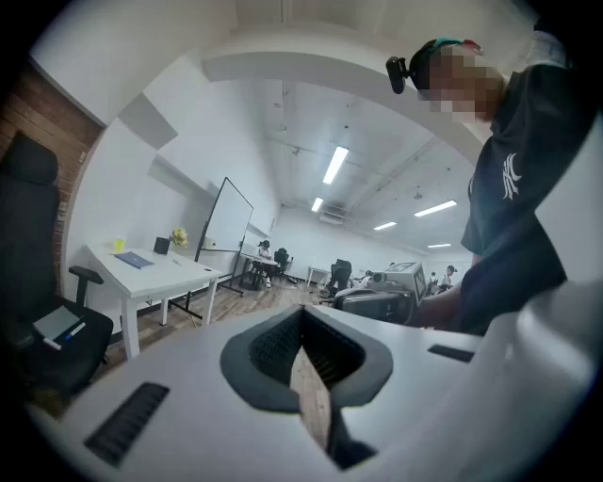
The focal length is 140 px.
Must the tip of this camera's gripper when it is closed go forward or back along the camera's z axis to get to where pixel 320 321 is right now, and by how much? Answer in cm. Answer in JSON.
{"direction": "back", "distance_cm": 2.6}

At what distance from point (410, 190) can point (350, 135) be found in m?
2.29

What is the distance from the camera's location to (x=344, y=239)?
5692 mm

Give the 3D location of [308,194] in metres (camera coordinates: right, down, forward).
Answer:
(0.276, -1.584, 5.028)

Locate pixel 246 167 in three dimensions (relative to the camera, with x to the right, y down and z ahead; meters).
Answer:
(-0.947, -1.232, 2.229)

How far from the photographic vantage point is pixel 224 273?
282.2 cm

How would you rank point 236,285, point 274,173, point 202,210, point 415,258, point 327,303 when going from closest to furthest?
point 202,210 < point 236,285 < point 327,303 < point 274,173 < point 415,258

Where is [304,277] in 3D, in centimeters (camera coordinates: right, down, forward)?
(14.9, 155.0, 543.0)

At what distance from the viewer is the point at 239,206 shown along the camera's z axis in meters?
2.11

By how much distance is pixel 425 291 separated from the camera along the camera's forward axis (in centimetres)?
21.7

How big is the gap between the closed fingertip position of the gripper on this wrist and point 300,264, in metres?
5.51

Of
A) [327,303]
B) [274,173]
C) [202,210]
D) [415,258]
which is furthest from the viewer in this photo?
[415,258]

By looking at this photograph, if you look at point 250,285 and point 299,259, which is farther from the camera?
point 299,259

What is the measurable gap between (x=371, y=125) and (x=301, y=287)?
15.542 feet

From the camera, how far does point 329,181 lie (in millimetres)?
3110

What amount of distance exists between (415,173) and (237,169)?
11.860 feet

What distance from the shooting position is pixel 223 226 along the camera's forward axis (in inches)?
70.33

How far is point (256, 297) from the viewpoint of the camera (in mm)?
2687

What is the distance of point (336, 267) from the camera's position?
11.634 ft

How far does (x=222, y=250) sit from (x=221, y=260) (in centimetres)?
80.0

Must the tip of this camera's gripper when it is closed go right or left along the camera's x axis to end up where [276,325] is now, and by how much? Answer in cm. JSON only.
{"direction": "left", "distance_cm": 2.3}

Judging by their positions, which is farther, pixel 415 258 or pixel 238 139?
pixel 415 258

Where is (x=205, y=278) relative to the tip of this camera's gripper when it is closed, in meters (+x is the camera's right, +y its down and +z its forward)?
(-0.654, 0.222, 0.731)

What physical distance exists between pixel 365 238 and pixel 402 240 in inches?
71.92

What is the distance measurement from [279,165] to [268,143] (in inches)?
31.65

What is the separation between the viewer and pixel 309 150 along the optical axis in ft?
8.98

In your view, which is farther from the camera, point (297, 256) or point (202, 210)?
point (297, 256)
